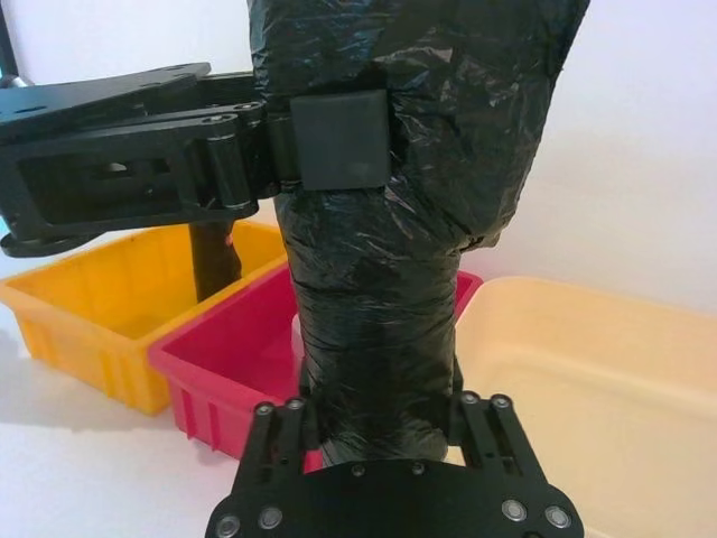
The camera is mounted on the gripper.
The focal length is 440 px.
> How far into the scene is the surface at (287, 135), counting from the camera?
8.8 centimetres.
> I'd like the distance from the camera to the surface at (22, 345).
40.4 centimetres.
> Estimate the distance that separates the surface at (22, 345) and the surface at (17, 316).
6.3 centimetres.
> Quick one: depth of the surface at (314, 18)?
8.9 centimetres.
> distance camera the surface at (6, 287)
36.3 centimetres.
